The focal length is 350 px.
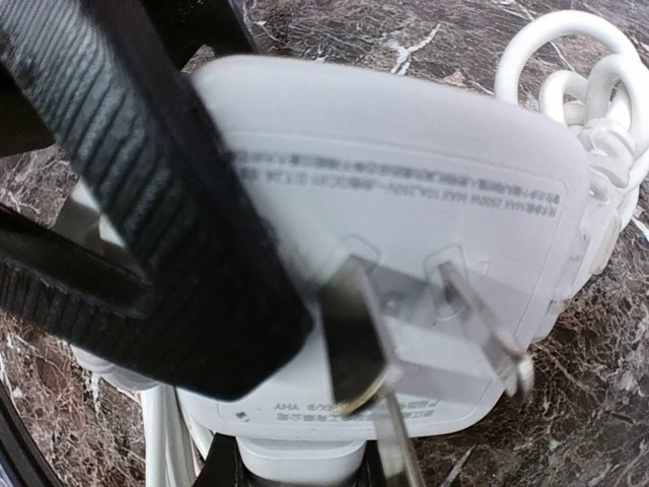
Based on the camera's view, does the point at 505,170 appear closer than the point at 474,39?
Yes

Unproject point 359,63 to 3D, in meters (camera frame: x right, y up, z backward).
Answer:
(0.029, 0.119, -0.206)

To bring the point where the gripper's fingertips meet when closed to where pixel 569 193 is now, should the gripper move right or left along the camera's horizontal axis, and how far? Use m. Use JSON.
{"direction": "right", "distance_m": 0.030}

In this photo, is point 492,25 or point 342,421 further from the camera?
point 492,25

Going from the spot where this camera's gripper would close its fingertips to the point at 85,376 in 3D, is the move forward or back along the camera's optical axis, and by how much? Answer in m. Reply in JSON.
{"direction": "forward", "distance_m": 0.074}

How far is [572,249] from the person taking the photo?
3.7 centimetres

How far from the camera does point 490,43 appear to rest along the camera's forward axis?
0.196 metres

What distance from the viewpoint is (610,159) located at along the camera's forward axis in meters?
0.058

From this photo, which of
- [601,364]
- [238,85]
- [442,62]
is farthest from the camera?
[442,62]

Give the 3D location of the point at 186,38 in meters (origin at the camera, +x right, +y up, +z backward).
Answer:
(-0.034, 0.055, -0.077)

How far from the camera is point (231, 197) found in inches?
1.20

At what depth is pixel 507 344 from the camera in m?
0.040

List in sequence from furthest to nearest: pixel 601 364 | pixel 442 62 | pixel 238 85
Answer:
pixel 442 62 → pixel 601 364 → pixel 238 85

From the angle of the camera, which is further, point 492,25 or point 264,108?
point 492,25

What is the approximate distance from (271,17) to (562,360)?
30.7 centimetres

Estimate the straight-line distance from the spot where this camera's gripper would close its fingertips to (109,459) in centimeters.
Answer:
14.2

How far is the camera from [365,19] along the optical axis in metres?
0.222

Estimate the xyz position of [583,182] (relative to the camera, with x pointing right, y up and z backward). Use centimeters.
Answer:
(3.3, 0.8, -3.3)

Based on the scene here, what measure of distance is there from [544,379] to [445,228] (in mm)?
146

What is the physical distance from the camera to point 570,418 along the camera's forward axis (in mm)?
118

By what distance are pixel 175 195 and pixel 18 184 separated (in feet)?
1.161

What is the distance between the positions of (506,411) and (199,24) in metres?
0.184

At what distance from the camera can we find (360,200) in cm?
3.3

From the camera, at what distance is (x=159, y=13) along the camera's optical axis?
7.5 centimetres

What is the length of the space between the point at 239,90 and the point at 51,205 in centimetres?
28.1

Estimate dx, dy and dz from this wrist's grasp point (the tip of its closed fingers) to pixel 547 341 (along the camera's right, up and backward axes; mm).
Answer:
(108, 7, -40)
